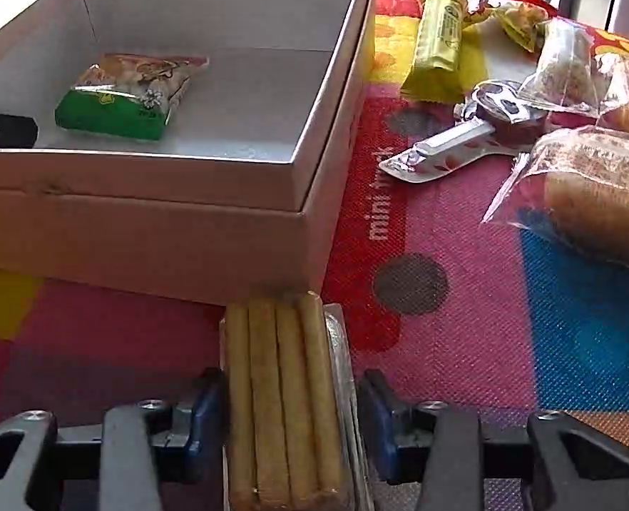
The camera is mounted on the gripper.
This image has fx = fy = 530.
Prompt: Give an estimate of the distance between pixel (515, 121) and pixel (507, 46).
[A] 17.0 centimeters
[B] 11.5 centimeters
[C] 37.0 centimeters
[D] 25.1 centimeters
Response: B

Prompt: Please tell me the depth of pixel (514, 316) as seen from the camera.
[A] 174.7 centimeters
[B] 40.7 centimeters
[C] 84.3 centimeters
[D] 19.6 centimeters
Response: D

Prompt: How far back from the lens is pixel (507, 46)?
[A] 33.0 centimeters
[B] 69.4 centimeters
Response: A

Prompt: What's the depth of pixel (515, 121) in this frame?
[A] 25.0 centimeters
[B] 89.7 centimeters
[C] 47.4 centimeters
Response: A

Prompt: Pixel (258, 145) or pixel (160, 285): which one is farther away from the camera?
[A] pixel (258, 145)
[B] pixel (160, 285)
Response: A

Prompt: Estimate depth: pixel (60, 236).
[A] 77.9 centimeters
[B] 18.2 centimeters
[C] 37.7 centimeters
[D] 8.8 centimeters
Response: B

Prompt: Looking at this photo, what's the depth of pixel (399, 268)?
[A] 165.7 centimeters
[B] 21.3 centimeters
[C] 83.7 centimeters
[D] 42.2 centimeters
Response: B

